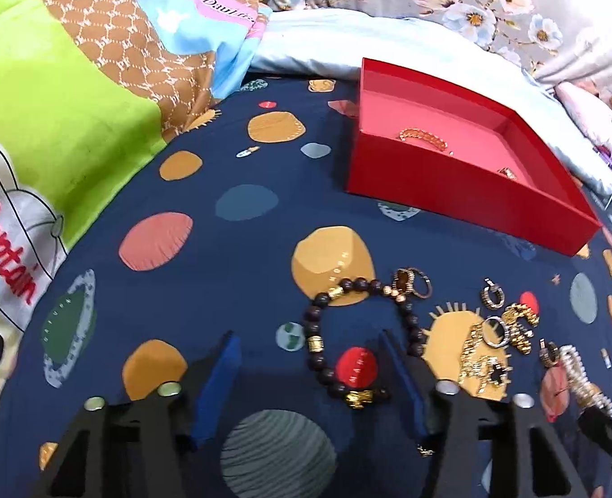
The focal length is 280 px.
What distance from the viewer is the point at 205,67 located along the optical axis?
0.260 metres

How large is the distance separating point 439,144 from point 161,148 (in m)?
0.271

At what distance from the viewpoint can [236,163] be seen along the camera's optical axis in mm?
204

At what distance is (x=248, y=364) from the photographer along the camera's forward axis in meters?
0.114

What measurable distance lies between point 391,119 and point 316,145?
113 millimetres

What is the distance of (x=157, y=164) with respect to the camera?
201mm

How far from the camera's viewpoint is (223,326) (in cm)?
12.4

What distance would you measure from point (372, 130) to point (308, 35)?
0.310 metres

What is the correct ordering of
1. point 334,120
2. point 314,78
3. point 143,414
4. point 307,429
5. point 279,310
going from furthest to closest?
1. point 314,78
2. point 334,120
3. point 279,310
4. point 307,429
5. point 143,414

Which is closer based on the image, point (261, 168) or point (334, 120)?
point (261, 168)

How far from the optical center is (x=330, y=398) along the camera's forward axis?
10.8 centimetres

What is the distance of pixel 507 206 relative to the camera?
0.521ft

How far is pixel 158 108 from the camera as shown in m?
0.204

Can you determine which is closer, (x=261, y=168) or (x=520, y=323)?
(x=520, y=323)

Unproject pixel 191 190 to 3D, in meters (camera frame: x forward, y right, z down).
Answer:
(0.181, -0.080, -0.042)

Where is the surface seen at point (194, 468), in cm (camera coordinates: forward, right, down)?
(8.2, -4.8, 9.1)

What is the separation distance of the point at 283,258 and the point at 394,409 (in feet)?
0.317

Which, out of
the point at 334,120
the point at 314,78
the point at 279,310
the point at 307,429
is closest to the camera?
the point at 307,429

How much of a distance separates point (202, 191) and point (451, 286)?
6.88 inches

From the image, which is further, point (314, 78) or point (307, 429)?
point (314, 78)

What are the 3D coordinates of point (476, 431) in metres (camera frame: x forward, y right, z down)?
(0.050, 0.045, 0.047)

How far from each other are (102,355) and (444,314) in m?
0.186

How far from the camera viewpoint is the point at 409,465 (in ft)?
0.290
